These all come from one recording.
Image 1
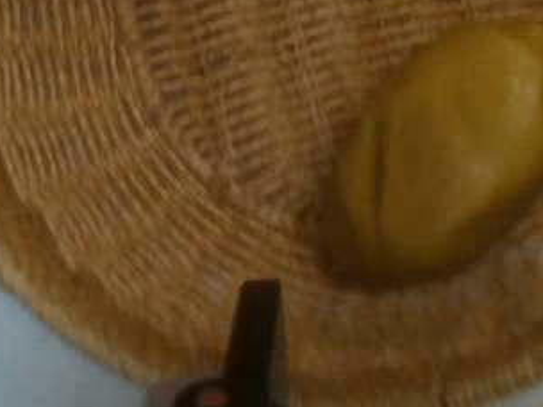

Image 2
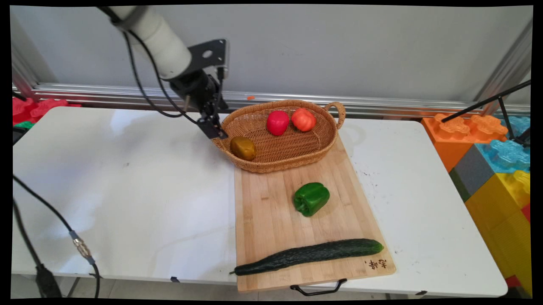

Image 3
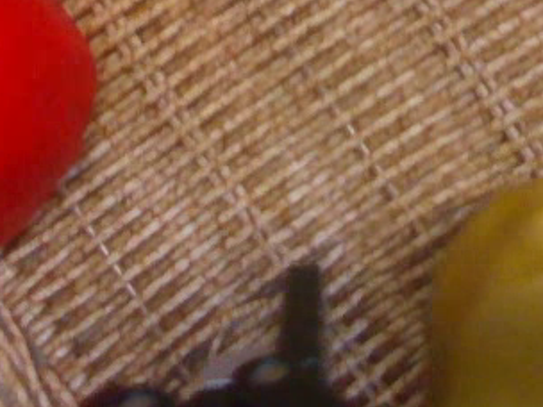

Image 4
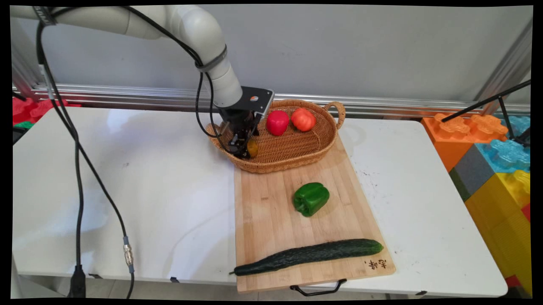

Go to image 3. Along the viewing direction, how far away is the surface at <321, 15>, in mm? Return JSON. {"estimate_mm": 220}
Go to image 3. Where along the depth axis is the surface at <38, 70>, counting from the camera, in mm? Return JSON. {"estimate_mm": 197}
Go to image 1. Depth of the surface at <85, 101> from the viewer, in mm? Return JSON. {"estimate_mm": 362}
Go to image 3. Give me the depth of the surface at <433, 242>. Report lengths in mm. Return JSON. {"estimate_mm": 222}
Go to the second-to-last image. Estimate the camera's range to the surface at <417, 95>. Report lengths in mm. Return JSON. {"estimate_mm": 219}
